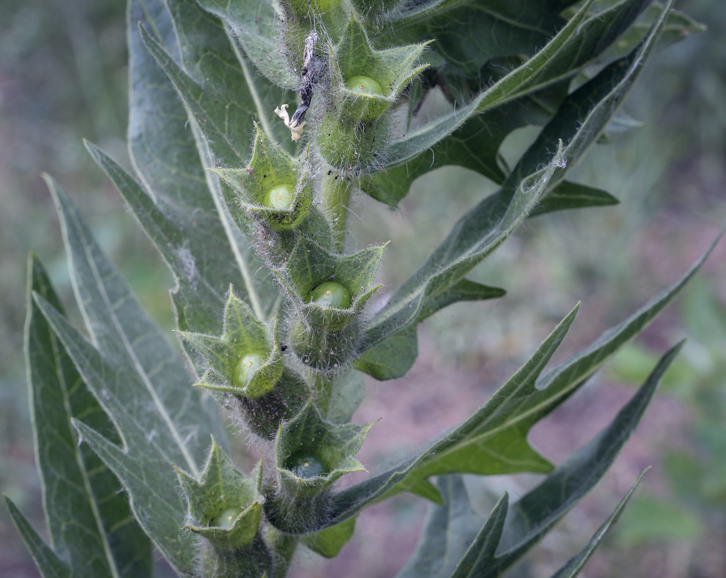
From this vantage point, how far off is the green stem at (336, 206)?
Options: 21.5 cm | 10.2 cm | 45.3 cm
21.5 cm
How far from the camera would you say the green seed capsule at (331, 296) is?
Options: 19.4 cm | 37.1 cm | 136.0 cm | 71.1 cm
19.4 cm
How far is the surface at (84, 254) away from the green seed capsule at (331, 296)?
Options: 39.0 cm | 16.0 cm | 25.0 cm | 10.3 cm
10.3 cm
